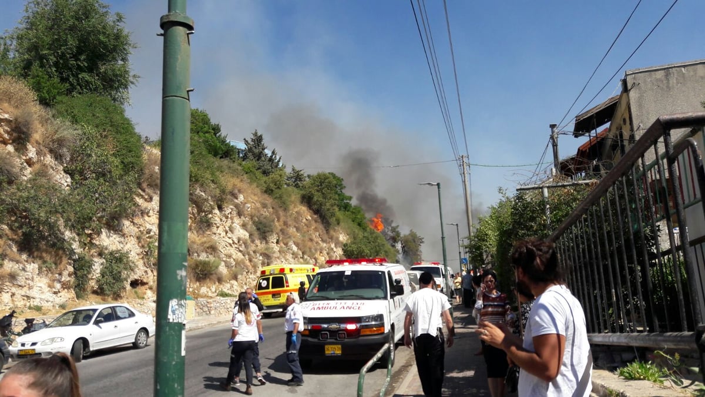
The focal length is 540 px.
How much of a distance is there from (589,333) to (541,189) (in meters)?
7.26

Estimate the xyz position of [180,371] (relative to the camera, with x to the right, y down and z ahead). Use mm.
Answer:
(-1174, 1180, 3713)

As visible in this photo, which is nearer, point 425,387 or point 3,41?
point 425,387

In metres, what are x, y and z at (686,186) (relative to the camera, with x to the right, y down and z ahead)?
(2.42, -0.09, 3.93)

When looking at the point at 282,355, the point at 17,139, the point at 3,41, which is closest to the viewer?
the point at 282,355

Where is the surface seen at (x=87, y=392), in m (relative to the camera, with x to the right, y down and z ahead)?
(-4.68, 3.43, 9.61)

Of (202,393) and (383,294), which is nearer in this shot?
(202,393)

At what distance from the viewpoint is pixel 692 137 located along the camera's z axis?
10.3 feet

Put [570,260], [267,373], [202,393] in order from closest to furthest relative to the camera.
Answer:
1. [570,260]
2. [202,393]
3. [267,373]

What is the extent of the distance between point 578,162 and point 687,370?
60.3ft

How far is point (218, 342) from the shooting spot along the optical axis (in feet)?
54.6

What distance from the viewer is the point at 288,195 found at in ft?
159

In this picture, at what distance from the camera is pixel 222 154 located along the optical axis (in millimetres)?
53594

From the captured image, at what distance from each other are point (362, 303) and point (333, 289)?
3.87ft

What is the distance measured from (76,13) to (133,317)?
69.7 feet

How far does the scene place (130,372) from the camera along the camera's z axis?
11578 mm

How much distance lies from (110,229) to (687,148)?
89.8ft

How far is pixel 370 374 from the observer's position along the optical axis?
35.1 feet

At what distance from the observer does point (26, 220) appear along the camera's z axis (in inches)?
848

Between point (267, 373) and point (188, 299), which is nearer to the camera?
point (267, 373)

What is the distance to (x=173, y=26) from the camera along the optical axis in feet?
13.3

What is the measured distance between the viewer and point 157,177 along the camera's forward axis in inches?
1266

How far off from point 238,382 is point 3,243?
1582 centimetres
